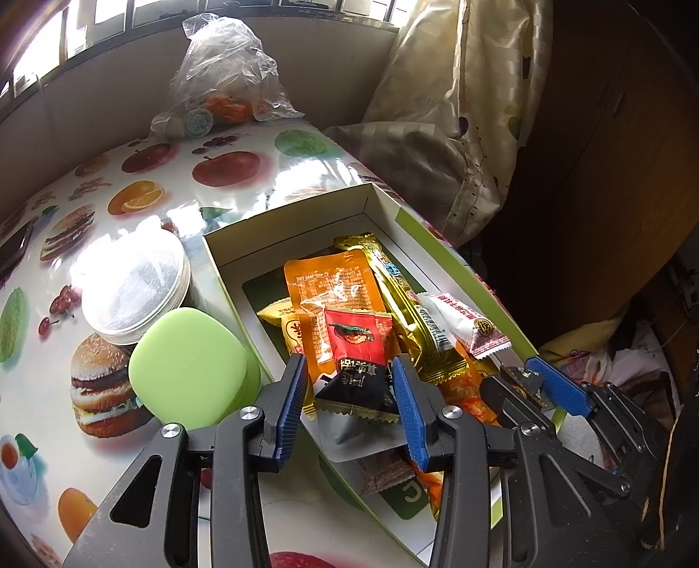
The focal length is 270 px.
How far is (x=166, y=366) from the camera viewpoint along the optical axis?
3.29 inches

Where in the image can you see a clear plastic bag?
[223,78]

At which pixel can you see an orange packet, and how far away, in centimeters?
[336,288], 16.2 centimeters

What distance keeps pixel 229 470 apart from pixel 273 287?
0.141 m

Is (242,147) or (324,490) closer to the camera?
(324,490)

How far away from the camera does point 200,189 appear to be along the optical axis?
0.238 meters

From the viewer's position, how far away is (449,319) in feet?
0.544

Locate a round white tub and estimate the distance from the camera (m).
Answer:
(135, 288), 0.102 m

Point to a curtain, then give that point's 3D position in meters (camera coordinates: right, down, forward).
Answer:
[472,109], at (0.244, -0.359, 0.392)

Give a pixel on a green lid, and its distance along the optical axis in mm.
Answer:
[188,367], 87 mm

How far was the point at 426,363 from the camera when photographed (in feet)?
0.440

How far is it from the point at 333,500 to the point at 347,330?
3.84 inches

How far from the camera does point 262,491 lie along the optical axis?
0.113 metres

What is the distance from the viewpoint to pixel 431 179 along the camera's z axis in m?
0.502

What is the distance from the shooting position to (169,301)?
10.4cm

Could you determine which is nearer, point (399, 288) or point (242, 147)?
point (399, 288)

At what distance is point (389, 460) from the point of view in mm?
117

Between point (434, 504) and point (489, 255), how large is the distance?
2.777ft

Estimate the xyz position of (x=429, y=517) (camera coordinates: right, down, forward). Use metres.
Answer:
(0.049, 0.134, 0.114)

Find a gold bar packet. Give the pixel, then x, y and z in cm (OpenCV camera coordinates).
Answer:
(406, 315), at (3.3, 1.2, 14.9)

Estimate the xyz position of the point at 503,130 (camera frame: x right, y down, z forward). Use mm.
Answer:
(321, -336, 409)

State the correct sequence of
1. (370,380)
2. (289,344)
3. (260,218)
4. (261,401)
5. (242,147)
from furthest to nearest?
1. (242,147)
2. (260,218)
3. (289,344)
4. (370,380)
5. (261,401)

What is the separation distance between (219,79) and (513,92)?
527 millimetres
